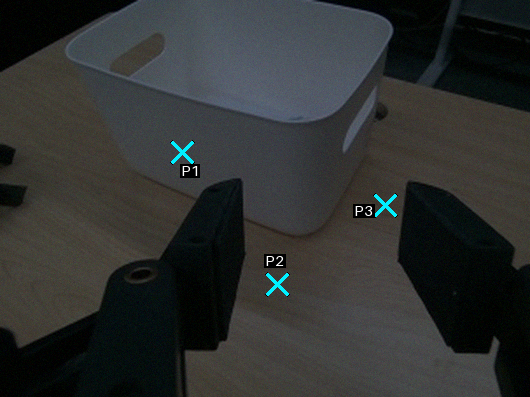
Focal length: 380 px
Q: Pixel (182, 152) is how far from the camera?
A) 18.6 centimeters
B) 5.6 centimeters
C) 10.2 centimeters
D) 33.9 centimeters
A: D
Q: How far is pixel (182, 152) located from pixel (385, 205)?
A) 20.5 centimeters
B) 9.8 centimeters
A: A
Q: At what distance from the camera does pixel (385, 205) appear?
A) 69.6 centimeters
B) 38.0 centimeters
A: B
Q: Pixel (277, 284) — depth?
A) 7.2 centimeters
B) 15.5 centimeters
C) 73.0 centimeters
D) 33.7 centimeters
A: D
